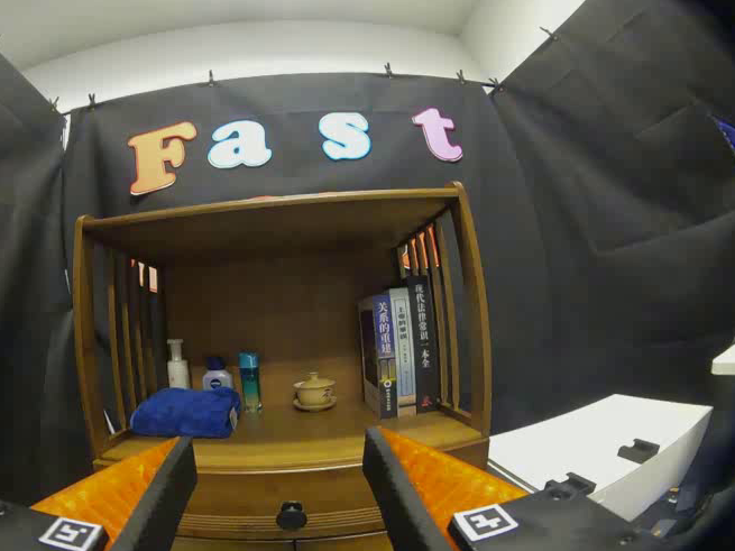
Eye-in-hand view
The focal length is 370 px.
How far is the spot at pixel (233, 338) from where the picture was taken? roughly 78.7 centimeters
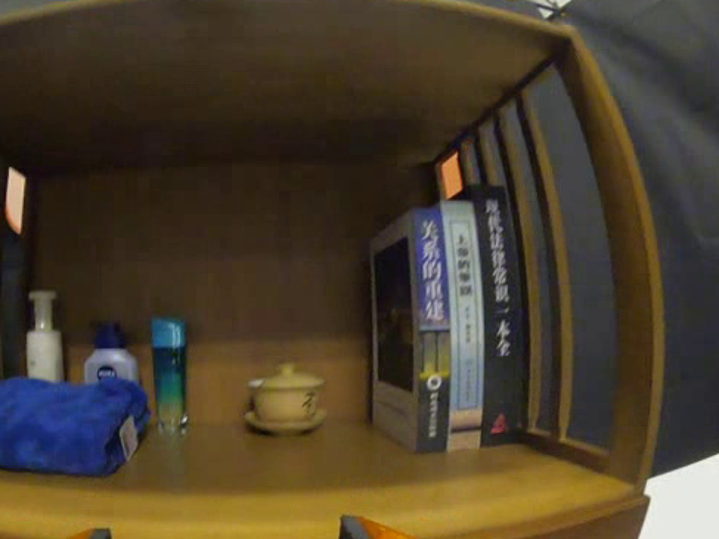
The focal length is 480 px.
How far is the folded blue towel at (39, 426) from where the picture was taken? roughly 30.1 centimeters
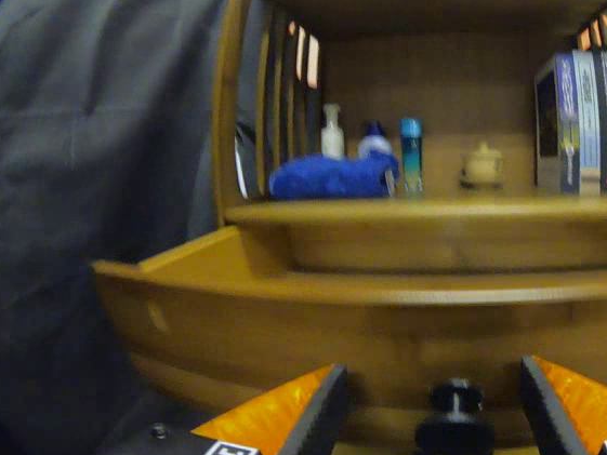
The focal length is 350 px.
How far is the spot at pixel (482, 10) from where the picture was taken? roughly 47.1 centimeters
